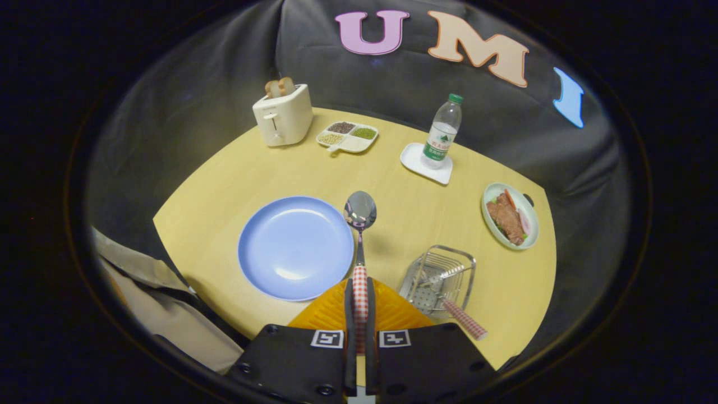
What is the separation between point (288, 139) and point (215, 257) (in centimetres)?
40.4

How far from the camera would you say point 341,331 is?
0.07 metres

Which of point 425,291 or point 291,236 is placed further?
point 291,236

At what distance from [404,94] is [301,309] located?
76.9 centimetres

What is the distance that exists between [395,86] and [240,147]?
59.8 cm

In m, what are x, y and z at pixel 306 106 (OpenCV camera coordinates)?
(-0.176, -0.369, 0.471)

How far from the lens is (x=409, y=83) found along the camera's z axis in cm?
48.2

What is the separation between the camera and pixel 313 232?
331 mm

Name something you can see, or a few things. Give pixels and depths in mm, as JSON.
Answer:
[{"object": "checked handle", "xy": [360, 294], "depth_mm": 115}]

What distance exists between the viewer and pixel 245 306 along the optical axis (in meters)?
0.24

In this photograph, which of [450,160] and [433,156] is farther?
[450,160]

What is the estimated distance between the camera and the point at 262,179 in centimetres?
41.3

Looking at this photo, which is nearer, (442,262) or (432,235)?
(442,262)

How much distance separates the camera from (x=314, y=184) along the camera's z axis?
409 millimetres

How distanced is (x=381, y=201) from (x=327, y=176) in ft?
0.48

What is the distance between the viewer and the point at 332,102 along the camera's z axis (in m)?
0.67

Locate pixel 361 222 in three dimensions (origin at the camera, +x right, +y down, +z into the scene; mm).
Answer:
(-1, 17, 201)

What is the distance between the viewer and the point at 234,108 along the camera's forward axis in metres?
0.59
